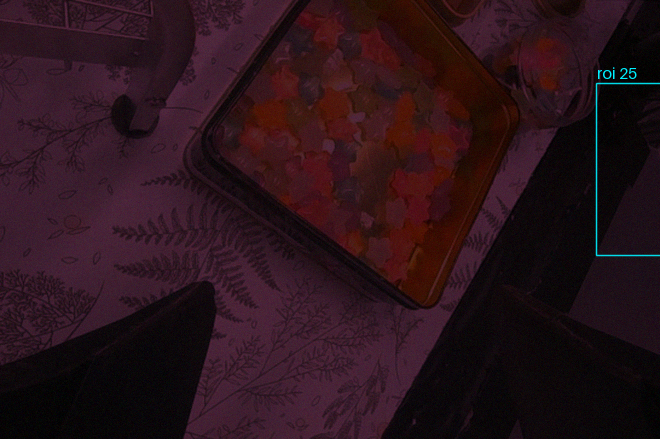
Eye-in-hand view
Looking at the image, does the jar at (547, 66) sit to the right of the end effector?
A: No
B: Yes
B
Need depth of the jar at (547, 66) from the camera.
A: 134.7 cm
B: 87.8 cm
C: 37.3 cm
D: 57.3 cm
C
